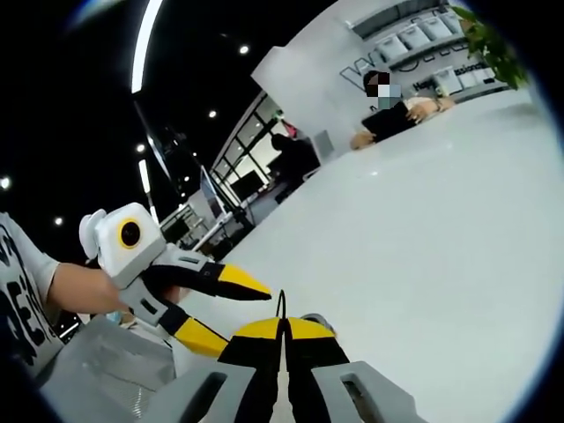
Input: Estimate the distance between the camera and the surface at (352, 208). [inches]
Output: 12.7 inches
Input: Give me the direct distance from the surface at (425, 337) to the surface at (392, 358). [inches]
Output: 1.0 inches
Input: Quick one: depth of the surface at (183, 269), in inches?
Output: 6.3 inches
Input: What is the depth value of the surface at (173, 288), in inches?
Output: 7.3 inches
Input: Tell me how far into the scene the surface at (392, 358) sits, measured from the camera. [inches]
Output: 3.4 inches
